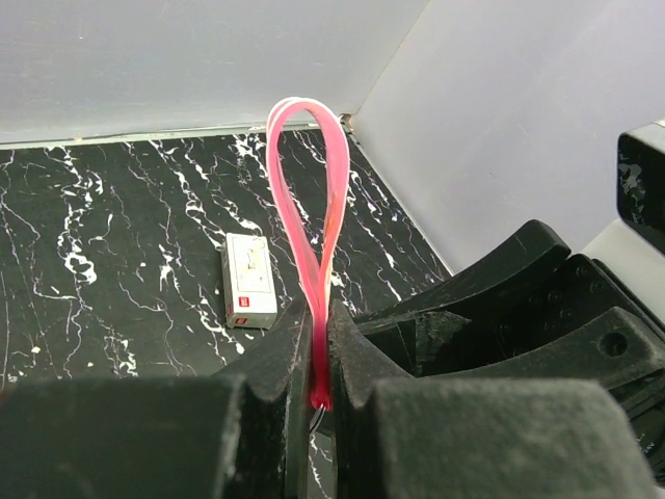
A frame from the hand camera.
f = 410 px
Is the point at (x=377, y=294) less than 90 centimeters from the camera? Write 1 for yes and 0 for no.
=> 1
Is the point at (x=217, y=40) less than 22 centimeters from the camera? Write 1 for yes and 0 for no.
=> 0
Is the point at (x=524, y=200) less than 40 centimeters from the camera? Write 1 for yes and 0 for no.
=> 0
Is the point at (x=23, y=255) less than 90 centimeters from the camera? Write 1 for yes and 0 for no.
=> 1
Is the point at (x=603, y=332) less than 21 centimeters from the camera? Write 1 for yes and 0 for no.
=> 1
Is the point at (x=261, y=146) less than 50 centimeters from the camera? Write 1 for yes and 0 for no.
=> 0
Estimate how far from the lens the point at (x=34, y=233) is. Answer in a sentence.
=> Its depth is about 43.5 centimeters.
